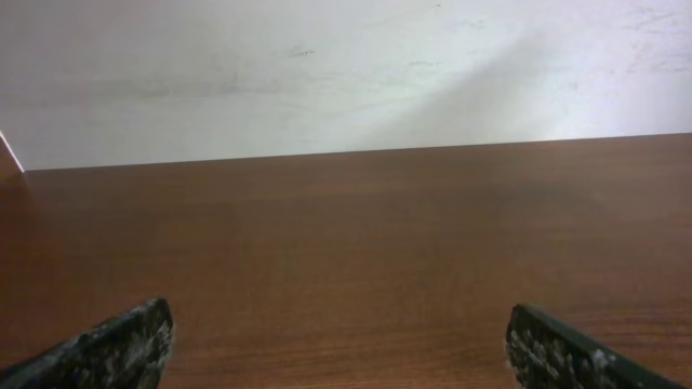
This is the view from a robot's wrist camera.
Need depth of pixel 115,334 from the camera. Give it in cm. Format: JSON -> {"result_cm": 7.1}
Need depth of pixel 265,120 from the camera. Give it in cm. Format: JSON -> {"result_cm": 59.9}
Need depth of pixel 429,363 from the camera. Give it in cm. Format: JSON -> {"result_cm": 26.7}
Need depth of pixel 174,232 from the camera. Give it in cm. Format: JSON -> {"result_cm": 43.4}
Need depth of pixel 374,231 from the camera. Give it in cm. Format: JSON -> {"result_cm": 41.7}
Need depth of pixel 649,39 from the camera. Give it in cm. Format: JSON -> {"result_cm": 55.4}
